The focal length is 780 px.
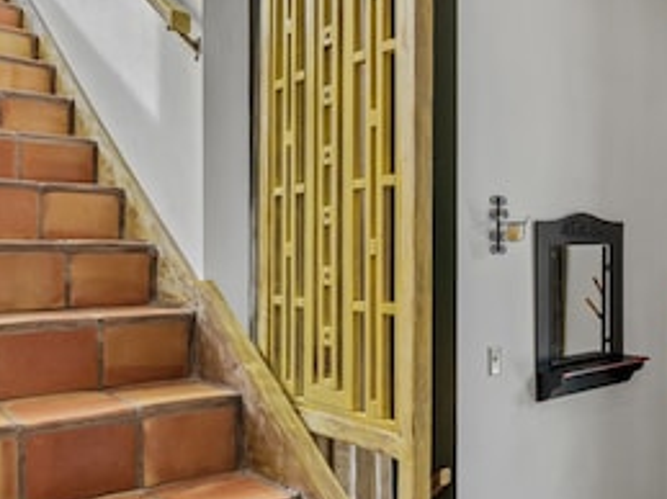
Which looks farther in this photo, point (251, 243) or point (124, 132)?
point (124, 132)

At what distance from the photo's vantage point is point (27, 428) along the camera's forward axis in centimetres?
162

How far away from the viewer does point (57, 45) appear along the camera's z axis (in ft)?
10.3

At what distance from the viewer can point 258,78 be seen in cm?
199

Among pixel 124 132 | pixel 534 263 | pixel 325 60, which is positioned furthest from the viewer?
pixel 534 263

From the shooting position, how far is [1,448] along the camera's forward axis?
159cm

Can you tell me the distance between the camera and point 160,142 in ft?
7.33

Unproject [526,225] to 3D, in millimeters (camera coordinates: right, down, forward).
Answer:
(783, -98, 3022)

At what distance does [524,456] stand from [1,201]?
204 centimetres

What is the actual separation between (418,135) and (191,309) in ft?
3.04

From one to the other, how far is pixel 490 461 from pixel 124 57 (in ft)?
6.23

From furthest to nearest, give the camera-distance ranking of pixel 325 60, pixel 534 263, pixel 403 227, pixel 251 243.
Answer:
pixel 534 263, pixel 251 243, pixel 325 60, pixel 403 227

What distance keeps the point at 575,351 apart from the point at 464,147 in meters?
1.05

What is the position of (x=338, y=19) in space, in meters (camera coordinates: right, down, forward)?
(0.02, -0.48, 1.65)

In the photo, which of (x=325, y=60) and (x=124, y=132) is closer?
(x=325, y=60)

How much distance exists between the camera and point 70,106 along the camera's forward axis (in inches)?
114

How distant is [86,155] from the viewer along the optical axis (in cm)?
267

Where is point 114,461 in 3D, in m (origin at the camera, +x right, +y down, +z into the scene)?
(-0.44, 0.44, 1.70)

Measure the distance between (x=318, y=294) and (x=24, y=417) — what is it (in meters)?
0.63

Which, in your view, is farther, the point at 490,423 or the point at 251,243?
the point at 490,423

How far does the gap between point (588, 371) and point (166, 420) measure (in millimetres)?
2014

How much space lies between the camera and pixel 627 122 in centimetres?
341

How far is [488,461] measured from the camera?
289 cm
